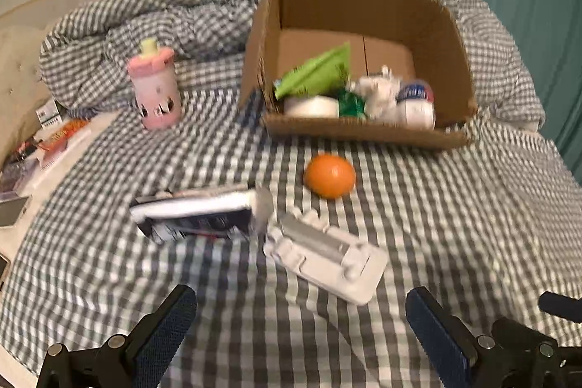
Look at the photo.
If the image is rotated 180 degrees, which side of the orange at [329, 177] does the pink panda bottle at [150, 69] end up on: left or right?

Right

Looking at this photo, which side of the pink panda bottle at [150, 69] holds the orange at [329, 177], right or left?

Right

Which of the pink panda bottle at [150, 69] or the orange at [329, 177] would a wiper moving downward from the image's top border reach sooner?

The pink panda bottle

